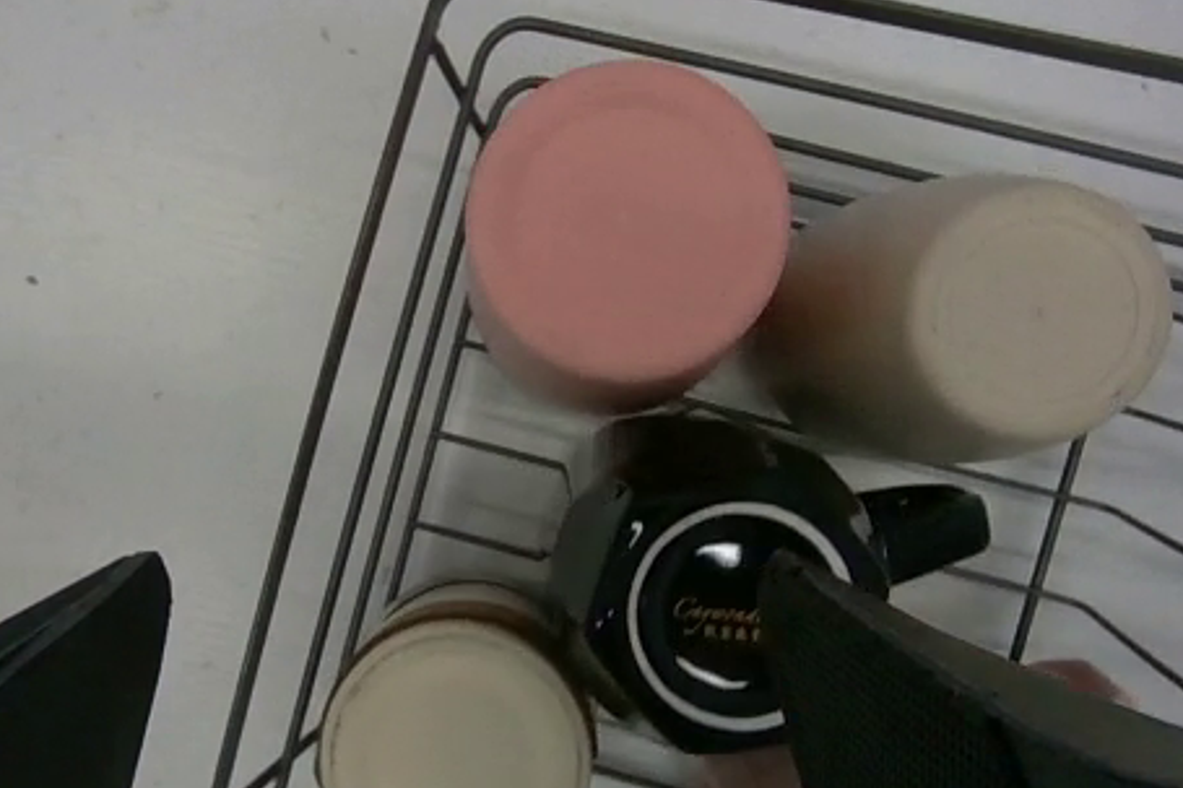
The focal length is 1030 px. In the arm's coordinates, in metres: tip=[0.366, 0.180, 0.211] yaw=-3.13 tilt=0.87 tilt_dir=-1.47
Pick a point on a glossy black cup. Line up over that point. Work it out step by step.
Glossy black cup: pixel (679, 518)
Going straight down, the gripper lands at: (525, 465)
Error right in the image ≈ 0.038 m
Error up in the image ≈ -0.003 m
Image right, in the arm's axes = (cos(yaw), sin(yaw)) = (cos(-3.13), sin(-3.13)) = (-1.000, -0.012)
Image up, in the arm's axes = (-sin(yaw), cos(yaw)) = (0.012, -1.000)
Move = error right * image right + error up * image up = 0.038 * (-1.000, -0.012) + (-0.003) * (0.012, -1.000) = (-0.038, 0.003) m
Goal = tip + move = (0.366, 0.180) + (-0.038, 0.003) = (0.328, 0.183) m
Distance to move = sqrt((-0.038)^2 + 0.003^2) = 0.038 m
Lined up already (within 0.02 m)? 0.038 >= 0.02, so no
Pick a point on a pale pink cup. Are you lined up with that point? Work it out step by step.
Pale pink cup: pixel (627, 193)
Going straight down, the gripper lands at: (525, 465)
Error right in the image ≈ 0.027 m
Error up in the image ≈ 0.058 m
Image right, in the arm's axes = (cos(yaw), sin(yaw)) = (cos(-3.13), sin(-3.13)) = (-1.000, -0.012)
Image up, in the arm's axes = (-sin(yaw), cos(yaw)) = (0.012, -1.000)
Move = error right * image right + error up * image up = 0.027 * (-1.000, -0.012) + 0.058 * (0.012, -1.000) = (-0.026, -0.058) m
Goal = tip + move = (0.366, 0.180) + (-0.026, -0.058) = (0.340, 0.122) m
Distance to move = sqrt((-0.026)^2 + (-0.058)^2) = 0.064 m
Lined up (within 0.02 m)? 0.064 >= 0.02, so no
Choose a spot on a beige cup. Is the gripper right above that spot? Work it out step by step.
Beige cup: pixel (968, 315)
Going straight down, the gripper lands at: (525, 465)
Error right in the image ≈ 0.095 m
Error up in the image ≈ 0.037 m
Image right, in the arm's axes = (cos(yaw), sin(yaw)) = (cos(-3.13), sin(-3.13)) = (-1.000, -0.012)
Image up, in the arm's axes = (-sin(yaw), cos(yaw)) = (0.012, -1.000)
Move = error right * image right + error up * image up = 0.095 * (-1.000, -0.012) + 0.037 * (0.012, -1.000) = (-0.095, -0.038) m
Goal = tip + move = (0.366, 0.180) + (-0.095, -0.038) = (0.271, 0.142) m
Distance to move = sqrt((-0.095)^2 + (-0.038)^2) = 0.102 m
Lined up (within 0.02 m)? 0.102 >= 0.02, so no
